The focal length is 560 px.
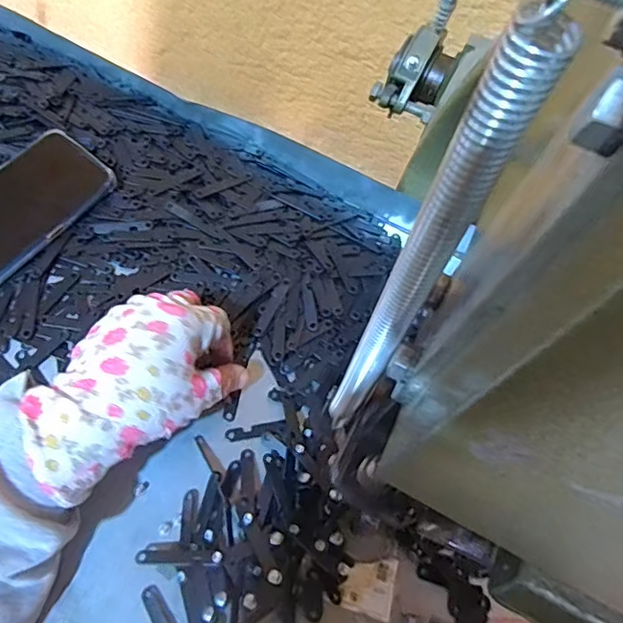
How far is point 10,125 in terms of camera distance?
452 millimetres

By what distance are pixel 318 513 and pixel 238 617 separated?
7.5 centimetres

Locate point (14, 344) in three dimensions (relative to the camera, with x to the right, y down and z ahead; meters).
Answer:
(-0.212, 0.023, 0.379)

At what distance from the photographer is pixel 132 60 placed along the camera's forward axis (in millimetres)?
1485

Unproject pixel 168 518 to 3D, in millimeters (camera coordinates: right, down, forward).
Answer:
(-92, 130, 351)

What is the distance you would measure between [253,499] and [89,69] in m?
0.41

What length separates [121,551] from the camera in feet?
1.11

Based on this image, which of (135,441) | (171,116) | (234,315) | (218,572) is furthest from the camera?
(171,116)

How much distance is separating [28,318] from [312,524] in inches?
9.63

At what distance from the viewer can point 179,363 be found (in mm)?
311

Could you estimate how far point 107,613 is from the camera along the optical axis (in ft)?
1.05

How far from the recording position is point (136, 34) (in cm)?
139.9

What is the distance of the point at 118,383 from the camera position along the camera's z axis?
291 mm

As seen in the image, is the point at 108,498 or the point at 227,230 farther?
the point at 227,230

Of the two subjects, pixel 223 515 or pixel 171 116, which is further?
pixel 171 116

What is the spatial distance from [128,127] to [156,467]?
29.2cm

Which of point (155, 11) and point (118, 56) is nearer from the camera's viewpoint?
point (155, 11)

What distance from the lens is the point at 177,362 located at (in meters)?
0.31

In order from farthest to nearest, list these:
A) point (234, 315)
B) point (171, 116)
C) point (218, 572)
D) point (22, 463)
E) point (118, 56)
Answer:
point (118, 56), point (171, 116), point (234, 315), point (218, 572), point (22, 463)

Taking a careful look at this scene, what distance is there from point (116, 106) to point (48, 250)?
158 mm

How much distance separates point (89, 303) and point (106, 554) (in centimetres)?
17.3

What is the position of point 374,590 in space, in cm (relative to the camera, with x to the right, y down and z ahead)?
(3.7, 17.1, 35.7)

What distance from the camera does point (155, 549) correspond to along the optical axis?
34.0cm
